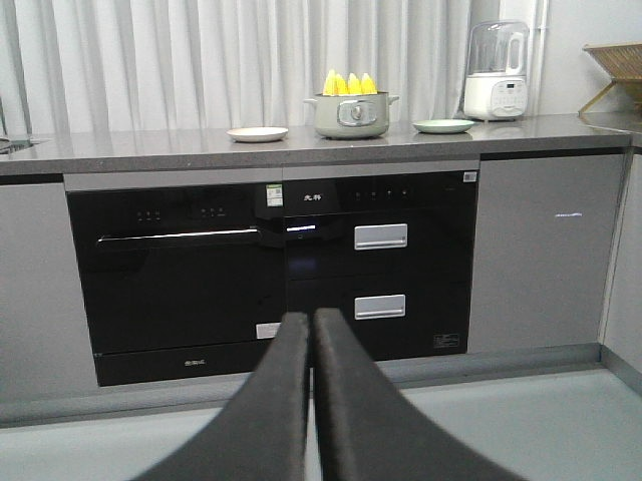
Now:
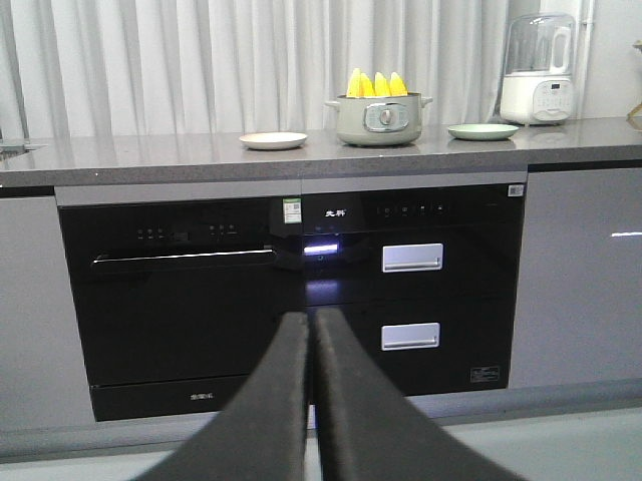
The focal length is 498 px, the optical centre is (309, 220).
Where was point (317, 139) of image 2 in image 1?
[297, 133]
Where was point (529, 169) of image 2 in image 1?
[481, 158]
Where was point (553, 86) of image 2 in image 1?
[508, 86]
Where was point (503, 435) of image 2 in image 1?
[462, 394]
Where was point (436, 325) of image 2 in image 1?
[403, 296]
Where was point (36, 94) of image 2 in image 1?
[38, 92]
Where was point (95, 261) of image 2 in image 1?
[100, 240]
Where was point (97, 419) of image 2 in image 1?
[100, 384]
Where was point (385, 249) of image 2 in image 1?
[357, 228]
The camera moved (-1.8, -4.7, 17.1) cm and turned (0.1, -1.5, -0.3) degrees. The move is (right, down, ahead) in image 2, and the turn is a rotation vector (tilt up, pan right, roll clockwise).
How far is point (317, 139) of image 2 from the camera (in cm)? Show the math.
In image 1: (297, 133)
Lens distortion: small
Without the rotation = (297, 133) rotated by (-0.1, 1.5, 0.3) degrees = (310, 134)
Parallax in x = 310 - 317 = -7 px, too small to triangulate
Depth by eye ~ 155.2 cm
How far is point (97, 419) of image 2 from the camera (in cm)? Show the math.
In image 1: (100, 384)
Lens distortion: small
Without the rotation = (100, 384) rotated by (-0.1, 1.5, 0.3) degrees = (114, 382)
Parallax in y = 382 - 419 = -37 px
Pixels from centre = 382 - 220 = 162 px
Depth = (focal length * move down - pixels from centre * move ahead) / parallax = (498 * (-4.7) - 162 * 17.1) / (-37) = (-2340.6 - 2770.2) / (-37) = -5110.8 / (-37) = 138.1 cm
